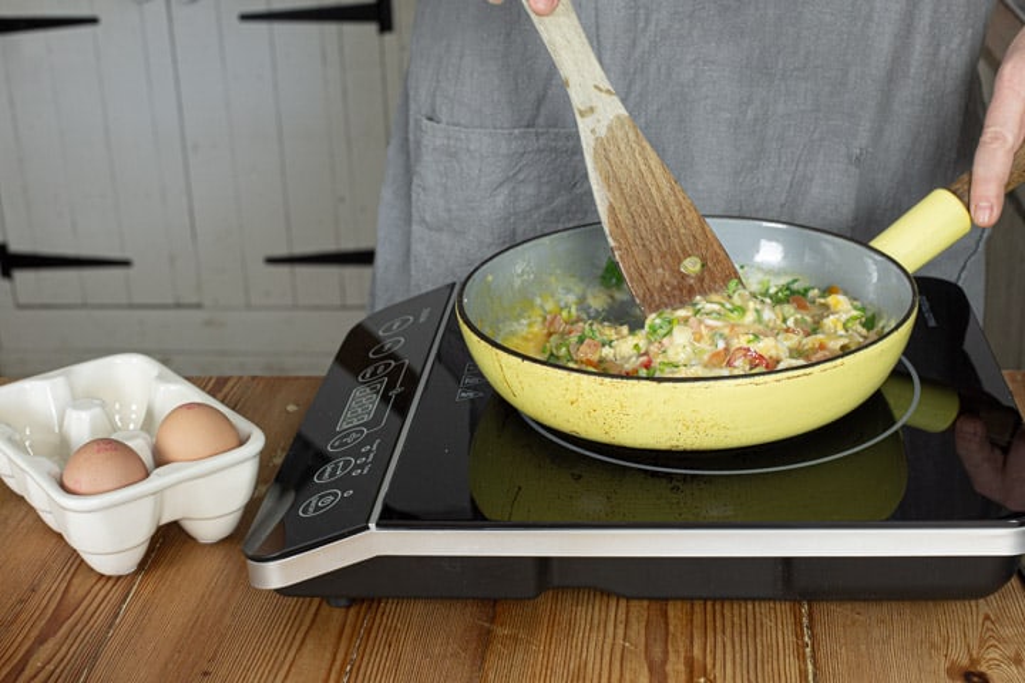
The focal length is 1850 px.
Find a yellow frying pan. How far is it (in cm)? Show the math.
Location: (708, 399)
Edges: (477, 364), (1020, 181)
Apparent size = √((1020 − 477)² + (364 − 181)²) = 573 px
Physical size ≈ 34.2 cm
Depth = focal length × physical size ÷ apparent size = 1850 × 34.2 ÷ 573 = 110.4 cm
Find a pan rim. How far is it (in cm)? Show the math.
Location: (725, 377)
Edges: (456, 313), (917, 305)
Apparent size = √((917 − 456)² + (313 − 305)²) = 461 px
Physical size ≈ 27.6 cm
Depth = focal length × physical size ÷ apparent size = 1850 × 27.6 ÷ 461 = 110.8 cm
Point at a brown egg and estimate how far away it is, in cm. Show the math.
Location: (194, 434)
Edges: (154, 443), (234, 426)
Apparent size = √((234 − 154)² + (443 − 426)²) = 82 px
Physical size ≈ 4.9 cm
Depth = focal length × physical size ÷ apparent size = 1850 × 4.9 ÷ 82 = 110.5 cm
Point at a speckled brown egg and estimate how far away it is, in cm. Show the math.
Location: (103, 467)
Edges: (61, 475), (141, 460)
Apparent size = √((141 − 61)² + (475 − 460)²) = 81 px
Physical size ≈ 4.7 cm
Depth = focal length × physical size ÷ apparent size = 1850 × 4.7 ÷ 81 = 107.3 cm
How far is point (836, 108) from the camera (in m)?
1.477
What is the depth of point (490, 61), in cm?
149.5
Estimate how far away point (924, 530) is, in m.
1.019
